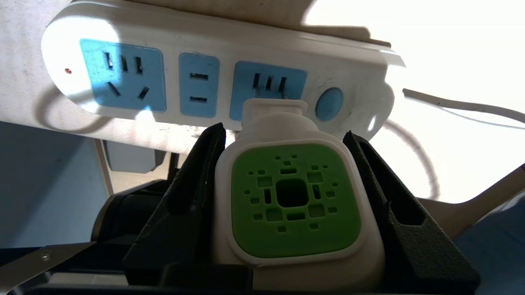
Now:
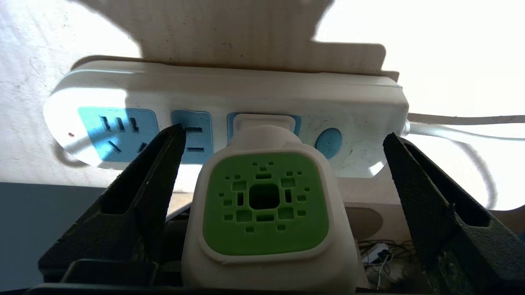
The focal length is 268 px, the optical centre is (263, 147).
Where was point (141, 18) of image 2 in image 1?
out of view
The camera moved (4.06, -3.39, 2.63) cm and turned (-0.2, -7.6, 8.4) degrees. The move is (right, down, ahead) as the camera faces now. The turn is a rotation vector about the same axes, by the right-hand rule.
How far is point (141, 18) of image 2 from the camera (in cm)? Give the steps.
In image 1: out of view, so can't triangulate
Depth by eye ≈ 12.4 cm
